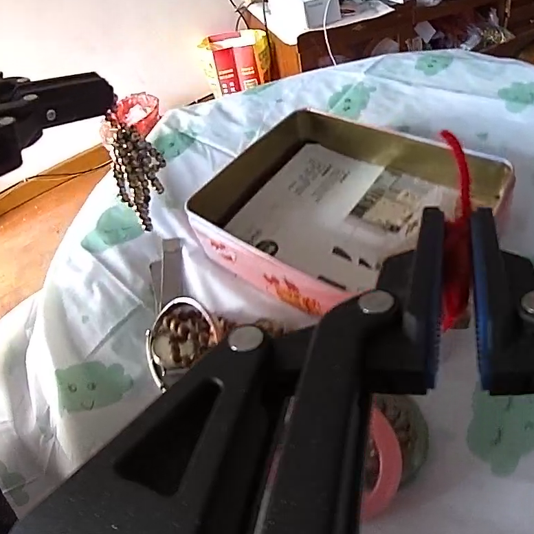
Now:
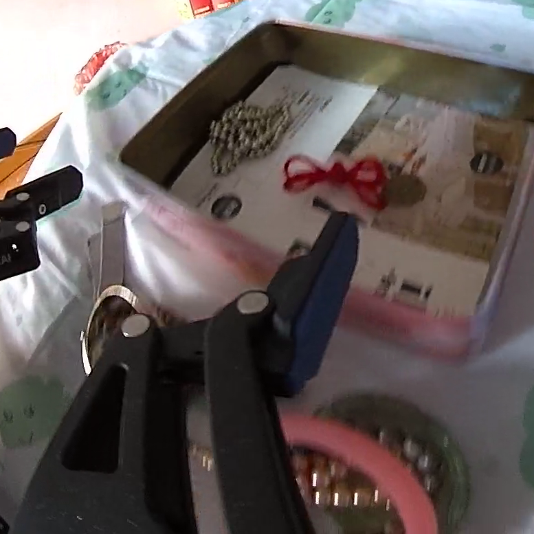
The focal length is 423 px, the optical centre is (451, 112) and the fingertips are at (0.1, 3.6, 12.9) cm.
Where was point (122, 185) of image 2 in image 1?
[180, 226]
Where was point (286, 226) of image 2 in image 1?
[313, 264]
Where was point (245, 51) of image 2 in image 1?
[282, 131]
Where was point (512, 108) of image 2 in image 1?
[485, 187]
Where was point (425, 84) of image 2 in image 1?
[420, 166]
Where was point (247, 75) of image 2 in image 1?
[282, 149]
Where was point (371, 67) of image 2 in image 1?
[380, 151]
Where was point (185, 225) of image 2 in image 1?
[235, 258]
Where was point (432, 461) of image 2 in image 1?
[404, 422]
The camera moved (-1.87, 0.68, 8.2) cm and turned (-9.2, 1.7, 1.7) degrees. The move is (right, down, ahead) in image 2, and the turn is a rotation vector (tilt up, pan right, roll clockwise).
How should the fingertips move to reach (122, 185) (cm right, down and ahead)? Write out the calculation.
Match in image 1: (180, 226)
Lens distortion: too large to triangulate
Estimated depth ≈ 20.1 cm
Right of the camera ≈ -20.5 cm
Down from the camera ≈ 4.6 cm
Offset = (right, down, depth) − fingertips = (-20.5, 4.6, 20.1) − (0.1, 3.6, 12.9) = (-20.6, 1.0, 7.2) cm
Between the fingers? no
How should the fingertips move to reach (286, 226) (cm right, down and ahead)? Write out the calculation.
Match in image 1: (313, 264)
Lens distortion: too large to triangulate
Estimated depth ≈ 19.9 cm
Right of the camera ≈ -8.4 cm
Down from the camera ≈ 5.8 cm
Offset = (right, down, depth) − fingertips = (-8.4, 5.8, 19.9) − (0.1, 3.6, 12.9) = (-8.5, 2.2, 7.0) cm
Between the fingers? no
